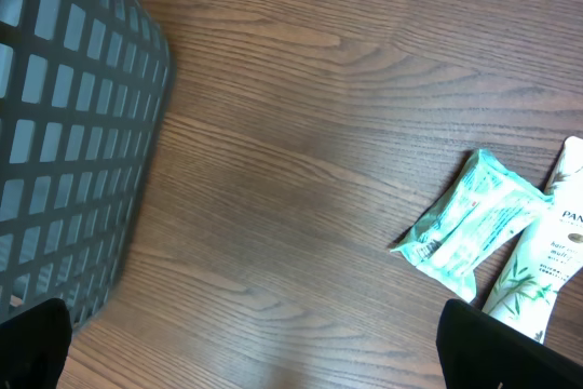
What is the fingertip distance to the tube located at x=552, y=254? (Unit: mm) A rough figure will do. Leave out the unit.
322
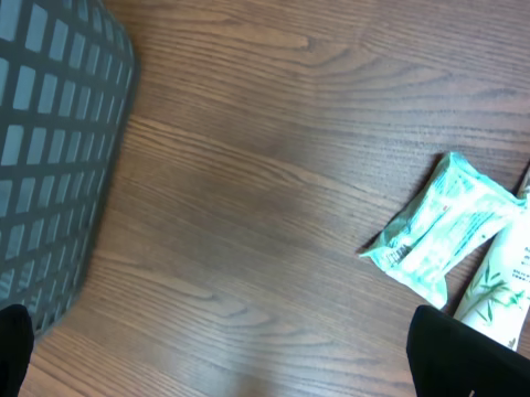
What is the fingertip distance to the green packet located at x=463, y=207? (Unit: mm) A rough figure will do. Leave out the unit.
307
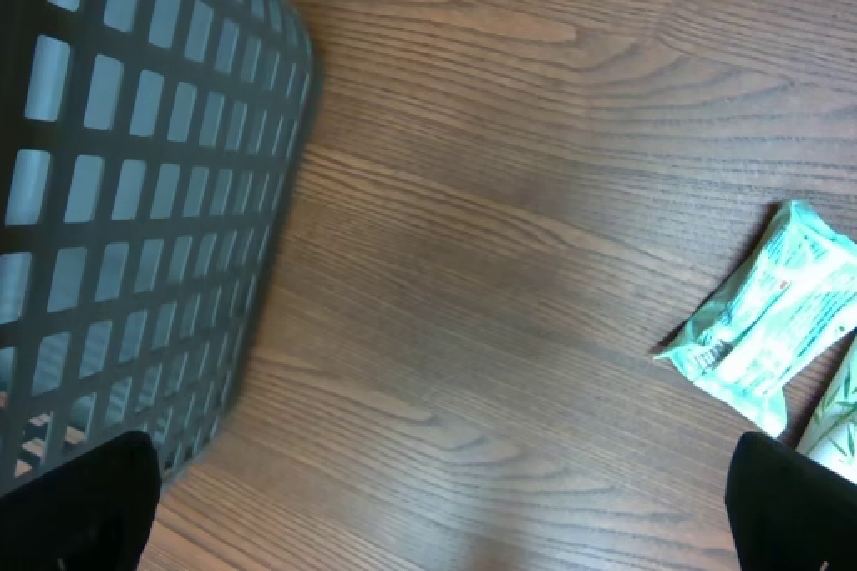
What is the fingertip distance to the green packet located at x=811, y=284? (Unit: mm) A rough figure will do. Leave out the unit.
308
